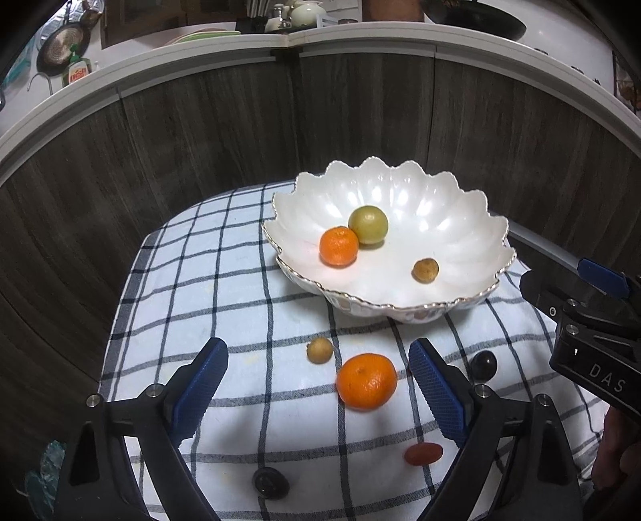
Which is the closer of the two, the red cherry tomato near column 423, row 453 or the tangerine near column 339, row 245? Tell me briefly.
That would be the red cherry tomato.
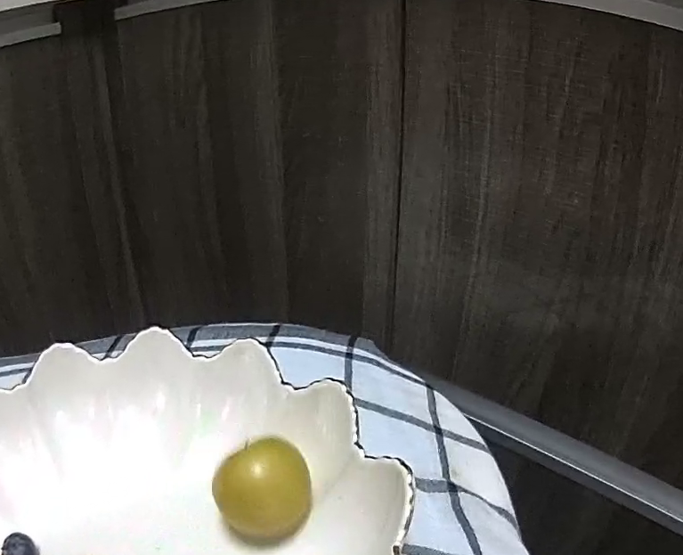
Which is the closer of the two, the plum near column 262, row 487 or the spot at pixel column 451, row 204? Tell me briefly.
That would be the plum near column 262, row 487.
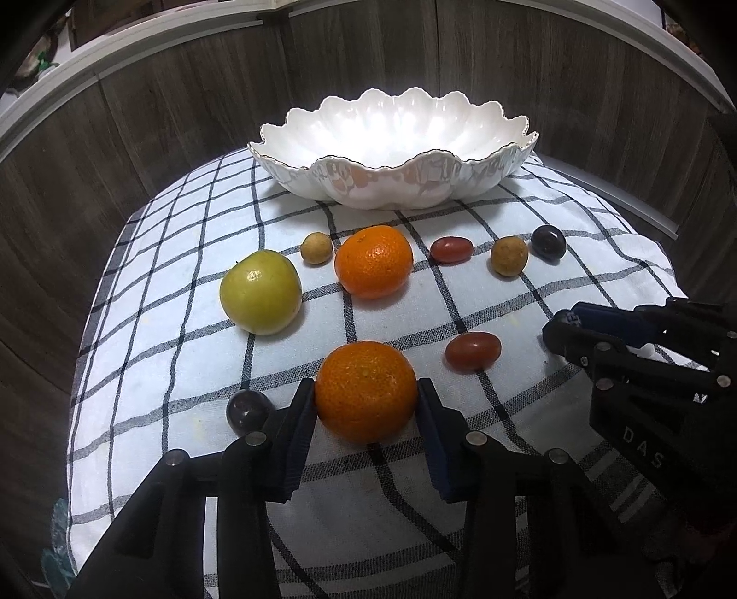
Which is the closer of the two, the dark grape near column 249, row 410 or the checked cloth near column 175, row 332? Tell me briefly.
That would be the dark grape.
